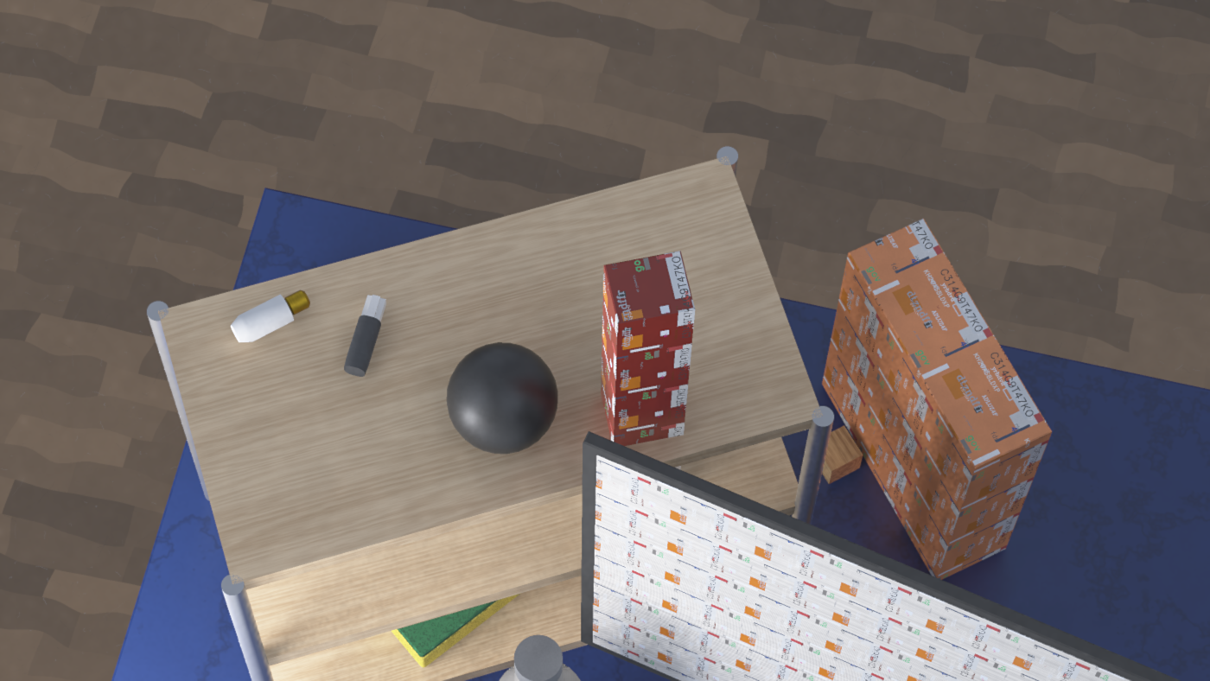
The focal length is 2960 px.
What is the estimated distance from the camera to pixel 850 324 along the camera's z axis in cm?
201.6

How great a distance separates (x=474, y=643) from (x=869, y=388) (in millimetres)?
325

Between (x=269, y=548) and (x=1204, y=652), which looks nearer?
(x=269, y=548)

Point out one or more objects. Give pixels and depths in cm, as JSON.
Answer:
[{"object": "plug", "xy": [365, 336], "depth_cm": 180.5}, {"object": "box", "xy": [932, 400], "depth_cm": 191.4}]

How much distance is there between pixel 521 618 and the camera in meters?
2.06

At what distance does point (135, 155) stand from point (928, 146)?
34.00 inches

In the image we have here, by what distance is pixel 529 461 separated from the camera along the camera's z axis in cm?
178.8

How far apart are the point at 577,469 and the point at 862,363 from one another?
316 millimetres

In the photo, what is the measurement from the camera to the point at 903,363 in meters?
1.94

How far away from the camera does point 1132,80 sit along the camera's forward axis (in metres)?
3.27

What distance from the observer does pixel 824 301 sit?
3.15 meters

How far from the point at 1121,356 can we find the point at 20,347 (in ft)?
3.81

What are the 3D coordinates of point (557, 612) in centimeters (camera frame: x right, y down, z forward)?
(-3.3, 18.9, 206.5)

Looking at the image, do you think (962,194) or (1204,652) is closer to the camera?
(1204,652)

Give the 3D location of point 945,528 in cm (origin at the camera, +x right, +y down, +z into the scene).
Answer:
(23.1, 12.8, 201.1)

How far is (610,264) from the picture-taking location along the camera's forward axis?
1637 millimetres

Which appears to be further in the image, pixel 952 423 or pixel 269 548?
pixel 952 423

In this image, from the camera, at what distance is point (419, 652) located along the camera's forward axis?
2021 millimetres
